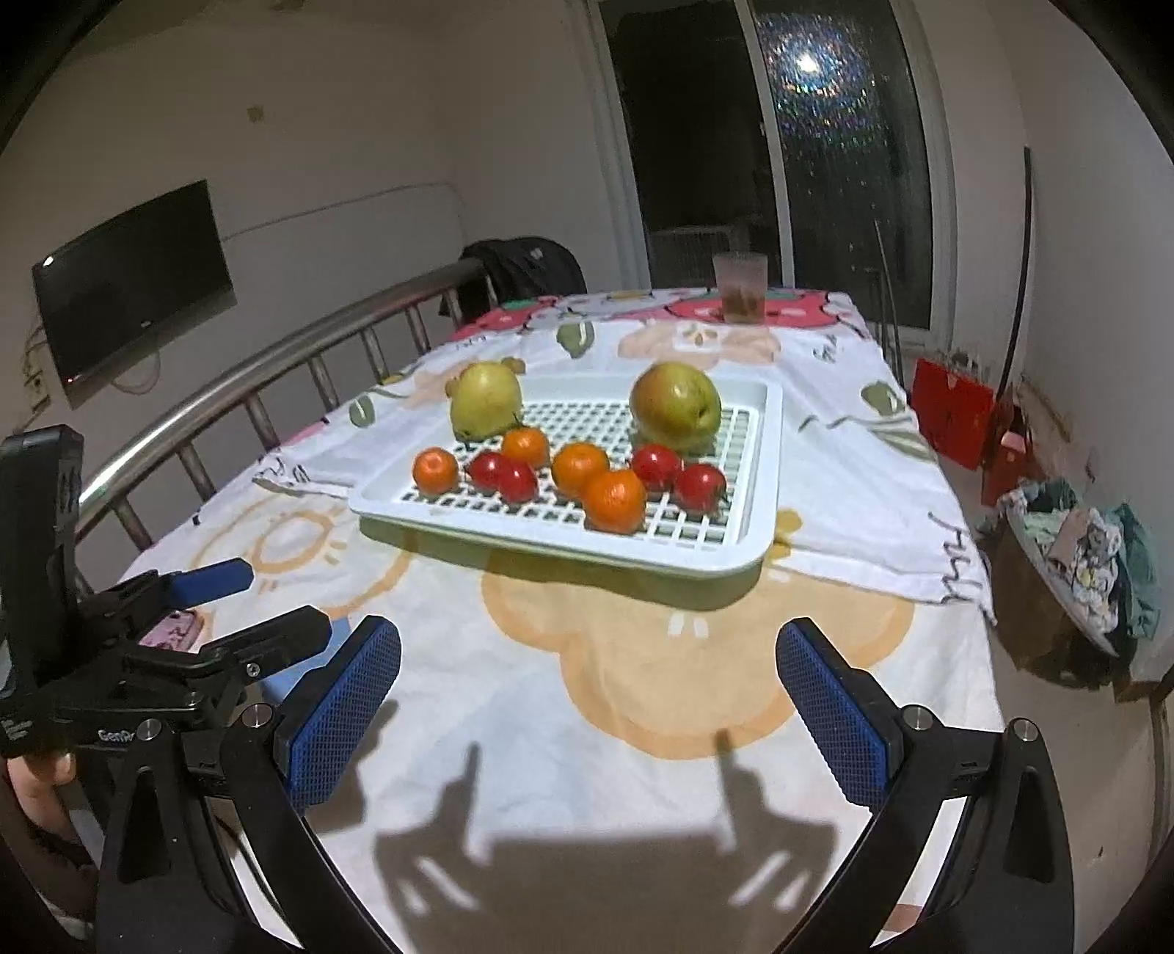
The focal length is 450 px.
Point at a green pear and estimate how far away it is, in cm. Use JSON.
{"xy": [674, 402], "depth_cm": 30.6}
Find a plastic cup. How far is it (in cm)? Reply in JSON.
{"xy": [739, 273], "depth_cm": 59.1}
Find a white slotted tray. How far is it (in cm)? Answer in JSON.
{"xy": [572, 409], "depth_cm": 44.8}
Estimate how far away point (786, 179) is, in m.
1.488
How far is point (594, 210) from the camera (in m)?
1.887
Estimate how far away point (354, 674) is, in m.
0.081
